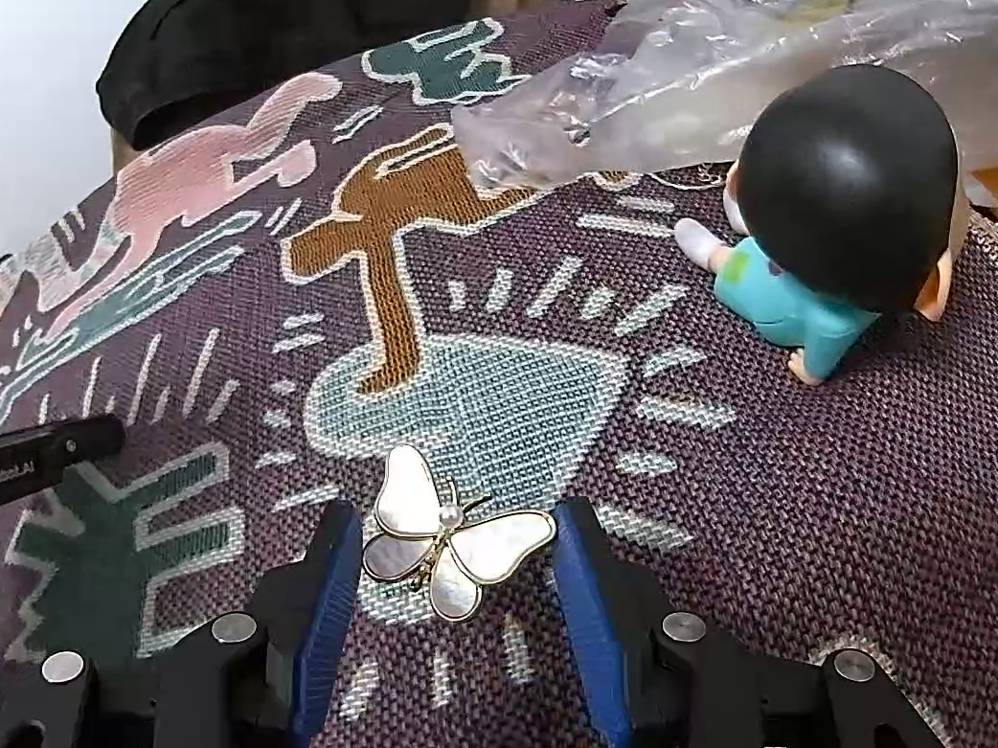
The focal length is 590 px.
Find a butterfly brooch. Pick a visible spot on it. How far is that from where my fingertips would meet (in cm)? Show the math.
Where the fingertips would meet: pixel (459, 529), depth ≈ 12.9 cm
Butterfly brooch: pixel (426, 538), depth ≈ 12.7 cm
Forward = object depth − fingertip depth = 12.7 − 12.9 = -0.2 cm
Right of the fingertips ≈ -0.7 cm
Down from the fingertips ≈ 0.2 cm
Total distance = √(forward² + right² + down²) = √((-0.2)² + (-0.7)² + 0.2²) = 0.8 cm
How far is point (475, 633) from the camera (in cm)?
14.4
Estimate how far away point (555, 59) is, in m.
0.35
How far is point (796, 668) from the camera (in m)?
0.07
